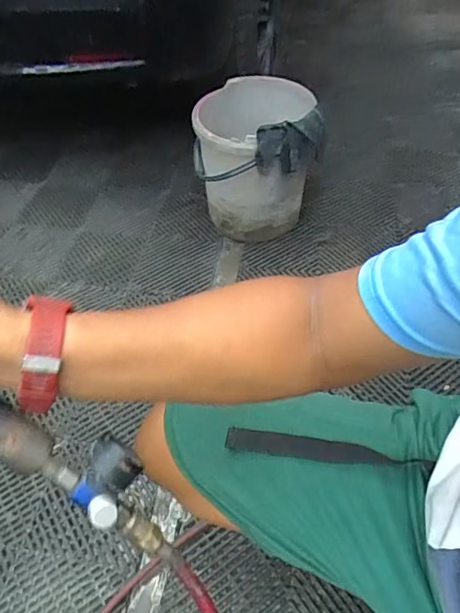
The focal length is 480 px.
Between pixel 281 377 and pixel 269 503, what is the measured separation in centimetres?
21.9

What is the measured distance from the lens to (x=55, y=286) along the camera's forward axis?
1207 millimetres

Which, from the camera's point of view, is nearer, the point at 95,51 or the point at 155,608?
the point at 155,608

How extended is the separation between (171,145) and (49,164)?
54.7 centimetres

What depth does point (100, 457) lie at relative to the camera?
13.83 inches

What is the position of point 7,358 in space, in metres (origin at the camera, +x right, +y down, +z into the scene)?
(-0.137, 0.032, 0.297)

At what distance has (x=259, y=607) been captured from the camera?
748 millimetres

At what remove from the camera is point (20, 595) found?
77.2 centimetres

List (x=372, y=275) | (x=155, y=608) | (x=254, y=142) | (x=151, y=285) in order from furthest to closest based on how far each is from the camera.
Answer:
(x=151, y=285) > (x=254, y=142) > (x=155, y=608) > (x=372, y=275)

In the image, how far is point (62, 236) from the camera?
133.1 cm

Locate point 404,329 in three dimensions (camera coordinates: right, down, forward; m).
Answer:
(0.110, 0.014, 0.304)

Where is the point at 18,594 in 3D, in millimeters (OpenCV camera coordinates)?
(-340, 462, 772)

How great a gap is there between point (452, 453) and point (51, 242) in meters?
1.133

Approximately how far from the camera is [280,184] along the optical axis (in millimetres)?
1149

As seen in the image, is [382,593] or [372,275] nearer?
[372,275]

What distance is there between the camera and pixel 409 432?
0.531m

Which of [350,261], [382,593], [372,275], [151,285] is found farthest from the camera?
[350,261]

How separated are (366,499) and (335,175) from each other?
44.91 inches

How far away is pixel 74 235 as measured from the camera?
132.5 centimetres

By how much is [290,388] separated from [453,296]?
14.6 centimetres

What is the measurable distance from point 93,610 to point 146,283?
0.697 meters

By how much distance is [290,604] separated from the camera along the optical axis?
2.467ft

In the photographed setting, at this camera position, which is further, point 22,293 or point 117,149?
point 117,149
